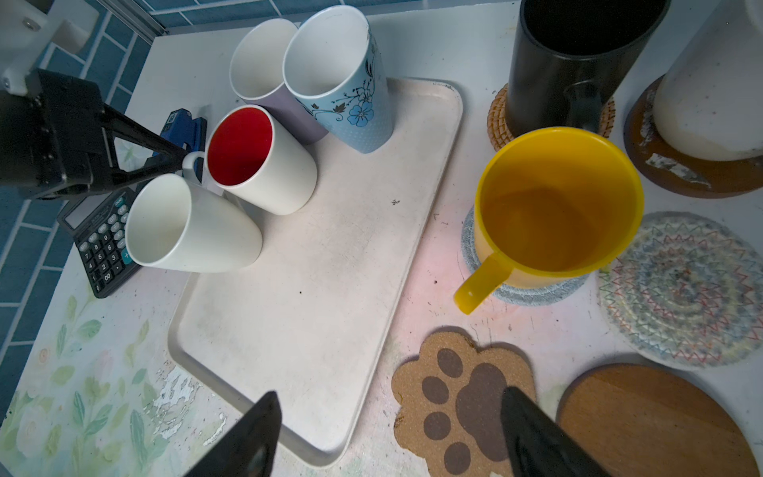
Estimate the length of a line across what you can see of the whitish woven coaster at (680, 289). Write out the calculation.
Physical size: about 11.0 cm
Edges: (679, 212), (679, 368)
Size in the image = 368 - 212 = 156 px
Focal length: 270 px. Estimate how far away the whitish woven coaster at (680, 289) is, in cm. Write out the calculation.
Distance from the camera = focal length * physical size / size in the image = 270 * 11.0 / 156 = 19.0 cm
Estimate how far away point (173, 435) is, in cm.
31.8
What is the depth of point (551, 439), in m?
0.07
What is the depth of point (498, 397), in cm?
22.3
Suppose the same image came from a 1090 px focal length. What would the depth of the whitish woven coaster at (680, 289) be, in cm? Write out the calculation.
Distance from the camera = focal length * physical size / size in the image = 1090 * 11.0 / 156 = 76.9 cm
